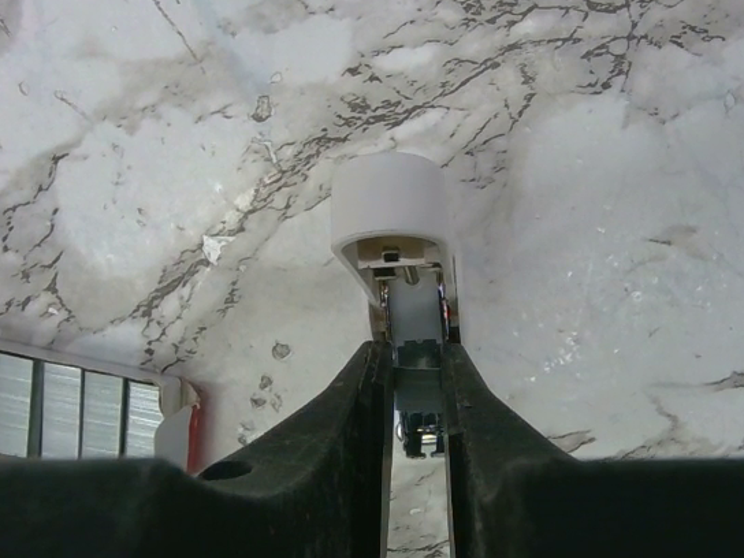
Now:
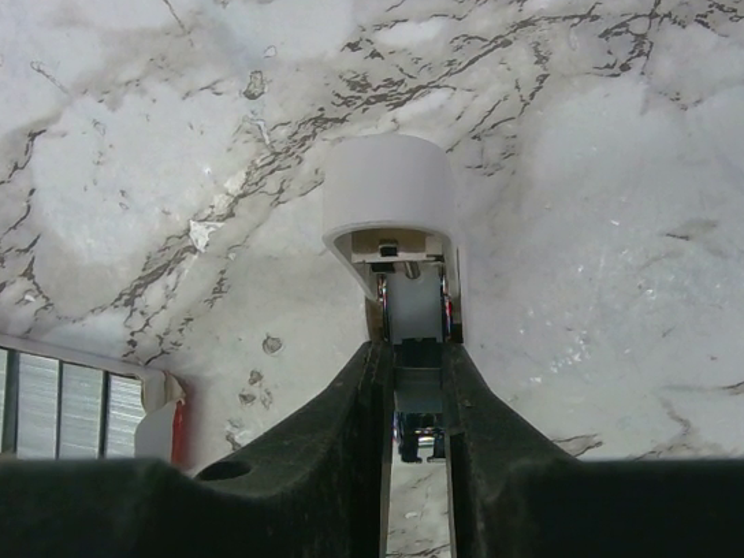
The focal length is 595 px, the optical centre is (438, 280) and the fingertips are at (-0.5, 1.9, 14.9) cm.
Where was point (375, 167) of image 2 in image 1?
[376, 182]
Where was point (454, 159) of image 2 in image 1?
[449, 173]
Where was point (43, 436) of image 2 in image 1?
[66, 442]
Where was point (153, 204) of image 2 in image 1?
[168, 220]
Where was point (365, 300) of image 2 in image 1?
[369, 305]
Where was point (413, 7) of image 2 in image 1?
[408, 34]
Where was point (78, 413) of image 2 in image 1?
[99, 419]
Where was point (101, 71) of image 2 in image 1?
[120, 99]
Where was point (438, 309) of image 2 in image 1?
[437, 313]
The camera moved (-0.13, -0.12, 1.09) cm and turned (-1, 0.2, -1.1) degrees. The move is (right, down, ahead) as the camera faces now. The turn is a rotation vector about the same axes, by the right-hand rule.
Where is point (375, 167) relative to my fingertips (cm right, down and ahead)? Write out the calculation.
Same point in image 1: (376, 182)
Lens distortion: small
With the camera's turn undone = (376, 182) rotated by (1, -0.2, 1.1) degrees = (376, 170)
Parallax in y = 170 − 167 = 3 px, too small to triangulate
Depth by eye ≈ 10.2 cm
Right of the camera = (x − centre x) × depth ÷ focal length = (375 − 438) × 10.2 ÷ 595 = -1.1 cm
Down from the camera = (y − centre y) × depth ÷ focal length = (167 − 280) × 10.2 ÷ 595 = -1.9 cm
Offset = (right, down, depth) − fingertips = (-1.1, -1.9, 10.2) − (-0.5, 1.9, 14.9) = (-0.6, -3.8, -4.7) cm
Would closing now pinch that exact spot? no
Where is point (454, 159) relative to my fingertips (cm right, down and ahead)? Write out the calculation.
Same point in image 1: (449, 173)
Lens distortion: small
With the camera's turn undone = (449, 173) rotated by (1, -0.2, 1.1) degrees = (449, 162)
Parallax in x = 449 − 454 = -5 px, too small to triangulate
Depth by eye ≈ 16.1 cm
Right of the camera = (x − centre x) × depth ÷ focal length = (454 − 438) × 16.1 ÷ 595 = 0.4 cm
Down from the camera = (y − centre y) × depth ÷ focal length = (159 − 280) × 16.1 ÷ 595 = -3.3 cm
Offset = (right, down, depth) − fingertips = (0.4, -3.3, 16.1) − (-0.5, 1.9, 14.9) = (0.9, -5.2, 1.2) cm
Would closing now pinch that exact spot? no
